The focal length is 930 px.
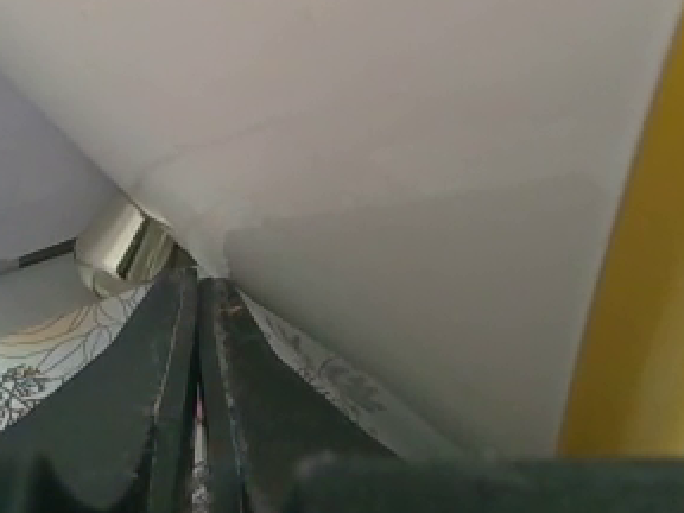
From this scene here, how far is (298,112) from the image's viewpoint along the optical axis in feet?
0.380

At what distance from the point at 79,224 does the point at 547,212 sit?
177 mm

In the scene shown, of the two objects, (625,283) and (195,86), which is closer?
(625,283)

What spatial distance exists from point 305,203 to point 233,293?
19mm

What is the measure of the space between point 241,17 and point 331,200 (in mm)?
26

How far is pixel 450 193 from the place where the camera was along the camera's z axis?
4.07 inches

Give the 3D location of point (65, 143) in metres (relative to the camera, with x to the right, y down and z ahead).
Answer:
(-0.070, -0.029, 0.230)

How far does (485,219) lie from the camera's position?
0.101m

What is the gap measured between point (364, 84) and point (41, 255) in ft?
0.529

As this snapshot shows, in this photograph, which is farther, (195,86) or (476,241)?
(195,86)

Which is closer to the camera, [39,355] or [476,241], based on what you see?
[476,241]

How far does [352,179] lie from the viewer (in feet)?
0.372

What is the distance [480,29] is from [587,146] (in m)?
0.015

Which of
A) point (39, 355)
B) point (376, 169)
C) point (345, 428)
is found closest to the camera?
point (345, 428)

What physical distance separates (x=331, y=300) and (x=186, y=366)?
25 millimetres

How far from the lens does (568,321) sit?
0.100m

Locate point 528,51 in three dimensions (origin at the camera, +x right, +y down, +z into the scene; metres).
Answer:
(0.017, -0.019, 0.089)

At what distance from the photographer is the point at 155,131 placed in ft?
0.468

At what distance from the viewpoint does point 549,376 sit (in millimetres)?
105

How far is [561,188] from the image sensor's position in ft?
0.304

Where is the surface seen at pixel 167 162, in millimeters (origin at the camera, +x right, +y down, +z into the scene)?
(-27, -15, 143)

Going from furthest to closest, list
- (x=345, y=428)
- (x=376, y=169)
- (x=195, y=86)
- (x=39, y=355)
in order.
(x=39, y=355)
(x=195, y=86)
(x=376, y=169)
(x=345, y=428)

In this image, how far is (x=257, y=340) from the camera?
0.112 metres
